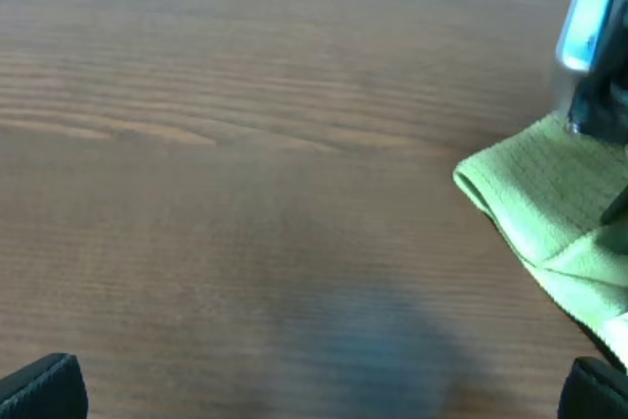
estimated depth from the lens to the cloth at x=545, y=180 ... 31.1 centimetres.
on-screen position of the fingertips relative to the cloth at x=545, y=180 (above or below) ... Below.
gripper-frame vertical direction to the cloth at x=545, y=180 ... Down.
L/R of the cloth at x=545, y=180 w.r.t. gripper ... Right.
